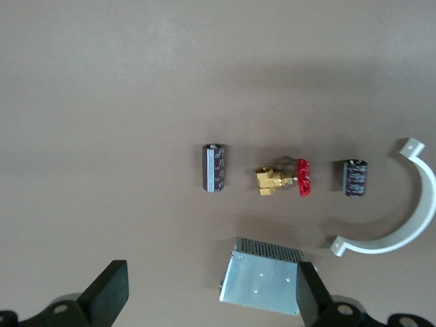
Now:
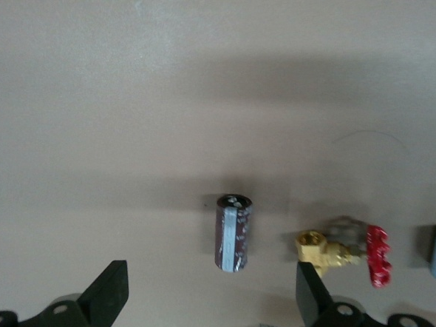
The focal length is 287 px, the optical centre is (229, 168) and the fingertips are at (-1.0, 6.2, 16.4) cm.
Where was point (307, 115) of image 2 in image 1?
[255, 92]
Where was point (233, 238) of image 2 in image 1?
[212, 168]
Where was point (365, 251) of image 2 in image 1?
[296, 175]
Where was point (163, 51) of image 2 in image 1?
[166, 55]
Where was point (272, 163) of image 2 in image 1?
[236, 123]
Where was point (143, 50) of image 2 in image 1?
[154, 55]
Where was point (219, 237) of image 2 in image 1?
[205, 169]
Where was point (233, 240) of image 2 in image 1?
[213, 169]
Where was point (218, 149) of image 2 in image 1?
[202, 115]
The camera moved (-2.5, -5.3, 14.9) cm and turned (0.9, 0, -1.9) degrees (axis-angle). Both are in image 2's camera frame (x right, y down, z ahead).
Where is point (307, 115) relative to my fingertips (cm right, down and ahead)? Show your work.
Match in image 1: (255, 92)
Lens distortion: small
Without the rotation = (255, 92) rotated by (-0.9, 0, 1.9) degrees = (257, 98)
Shift in x = 257 - 307 = -50 px
Pixels from centre = 257 - 229 = 28 px
Depth = (focal length · move right - pixels from centre · move ahead) / shift = (287 · (-2.5) - 28 · 14.9) / (-50) = (-717.5 - 417.2) / (-50) = -1134.7 / (-50) = 22.7 cm
Right of the camera = (x - centre x) · depth / focal length = (307 - 229) · 22.7 / 287 = 6.2 cm
Down from the camera = (y - centre y) · depth / focal length = (115 - 168) · 22.7 / 287 = -4.2 cm
Offset = (right, down, depth) - fingertips = (6.2, -4.2, 22.7) - (-1.0, 6.2, 16.4) = (7.2, -10.4, 6.3) cm
Between the fingers? no
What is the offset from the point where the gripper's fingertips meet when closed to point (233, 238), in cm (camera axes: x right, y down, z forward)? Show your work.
Match in image 1: (212, 168)
Lens distortion: small
Without the rotation = (212, 168) rotated by (-0.9, 0, 1.9) degrees = (212, 172)
Shift in y = 172 - 238 = -66 px
Pixels from centre = 172 - 168 = 4 px
Depth = (focal length · move down - pixels from centre · move ahead) / shift = (287 · (-5.3) - 4 · 14.9) / (-66) = (-1521.1 - 59.6) / (-66) = -1580.7 / (-66) = 23.9 cm
Right of the camera = (x - centre x) · depth / focal length = (233 - 229) · 23.9 / 287 = 0.3 cm
Down from the camera = (y - centre y) · depth / focal length = (238 - 168) · 23.9 / 287 = 5.8 cm
Offset = (right, down, depth) - fingertips = (0.3, 5.8, 23.9) - (-1.0, 6.2, 16.4) = (1.3, -0.4, 7.5) cm
Between the fingers? no
